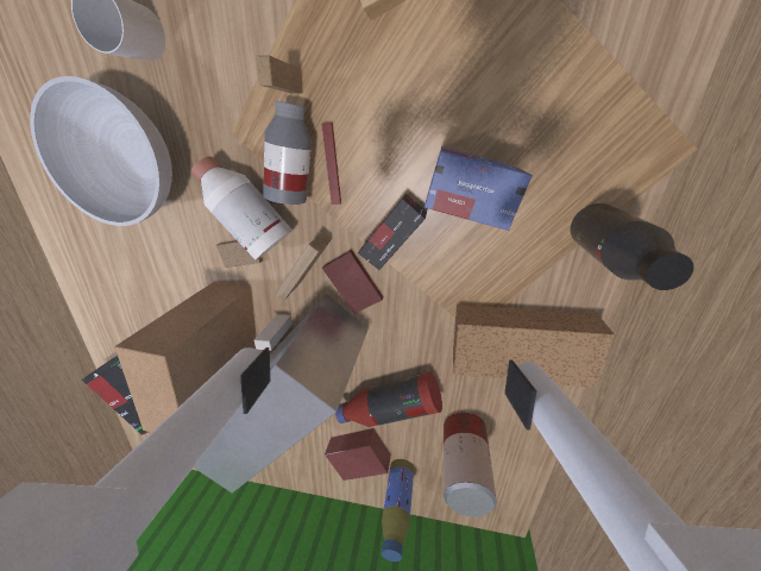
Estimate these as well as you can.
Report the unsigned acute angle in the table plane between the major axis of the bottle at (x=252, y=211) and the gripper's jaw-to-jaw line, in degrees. Approximately 49 degrees
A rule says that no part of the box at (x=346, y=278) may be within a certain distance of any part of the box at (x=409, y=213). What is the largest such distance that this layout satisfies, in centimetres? Approximately 1.8cm
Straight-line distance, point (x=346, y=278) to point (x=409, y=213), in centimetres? Approximately 13.0cm
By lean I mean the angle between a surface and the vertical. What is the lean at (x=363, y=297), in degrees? Approximately 90 degrees
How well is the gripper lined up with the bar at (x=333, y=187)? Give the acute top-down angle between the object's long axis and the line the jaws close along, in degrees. Approximately 85 degrees
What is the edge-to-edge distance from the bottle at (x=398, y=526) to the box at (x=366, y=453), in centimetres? Approximately 1.4cm
